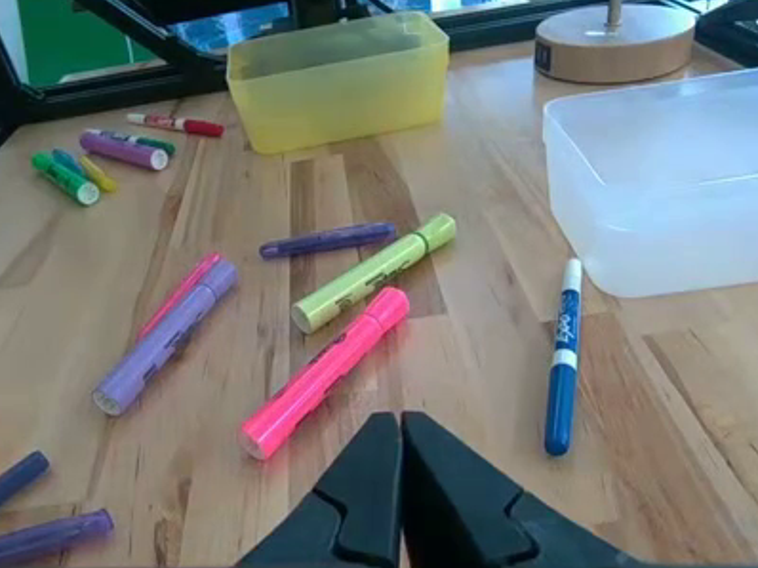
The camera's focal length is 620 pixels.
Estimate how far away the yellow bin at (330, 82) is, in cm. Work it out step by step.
Physical size ≈ 17.9 cm
Edges: (235, 101), (447, 62)
Apparent size = √((447 - 235)² + (101 - 62)²) = 216 px
Depth = focal length · physical size / apparent size = 620 · 17.9 / 216 = 51.4 cm
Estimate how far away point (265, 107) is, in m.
0.521
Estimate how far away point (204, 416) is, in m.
0.302
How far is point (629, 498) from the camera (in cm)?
23.6
